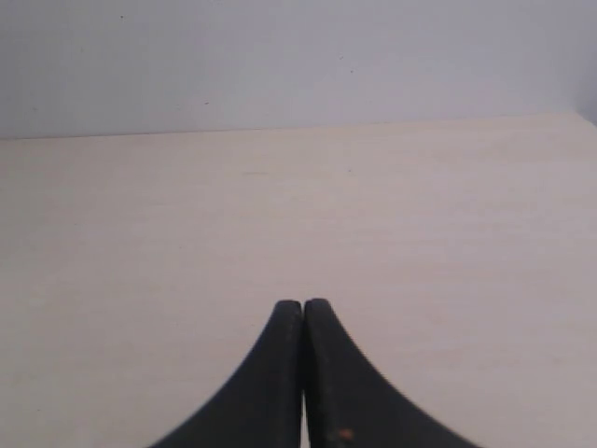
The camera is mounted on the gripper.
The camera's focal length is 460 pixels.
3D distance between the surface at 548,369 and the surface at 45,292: 40cm
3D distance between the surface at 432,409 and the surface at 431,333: 6cm
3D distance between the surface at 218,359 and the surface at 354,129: 43cm
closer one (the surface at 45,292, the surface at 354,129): The surface at 45,292
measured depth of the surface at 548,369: 32cm
